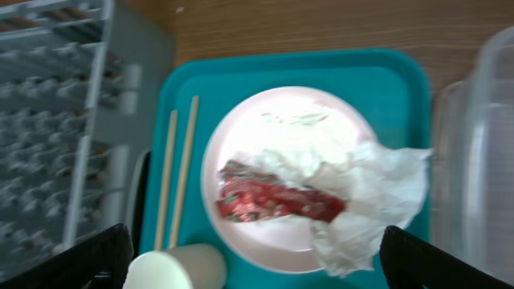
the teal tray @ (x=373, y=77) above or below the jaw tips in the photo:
above
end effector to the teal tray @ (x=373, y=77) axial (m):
0.201
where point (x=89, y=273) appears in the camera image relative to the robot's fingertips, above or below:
below
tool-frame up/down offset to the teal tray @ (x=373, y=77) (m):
up 0.022
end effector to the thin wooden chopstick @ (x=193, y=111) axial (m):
0.244
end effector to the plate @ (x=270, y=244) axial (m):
0.136
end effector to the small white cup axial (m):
0.087
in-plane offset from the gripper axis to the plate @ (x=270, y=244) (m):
right 0.016, down 0.142
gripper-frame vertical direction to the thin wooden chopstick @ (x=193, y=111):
down
